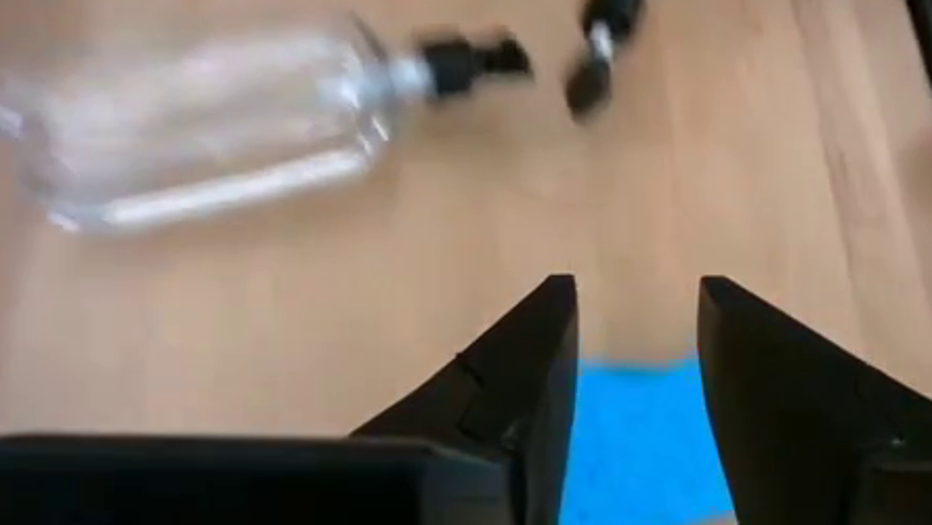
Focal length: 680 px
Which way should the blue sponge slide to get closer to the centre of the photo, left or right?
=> left
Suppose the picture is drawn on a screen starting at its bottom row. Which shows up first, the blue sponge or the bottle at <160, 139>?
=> the blue sponge
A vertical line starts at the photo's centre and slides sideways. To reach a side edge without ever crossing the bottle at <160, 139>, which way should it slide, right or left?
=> right
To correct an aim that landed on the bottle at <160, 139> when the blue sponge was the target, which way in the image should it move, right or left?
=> right
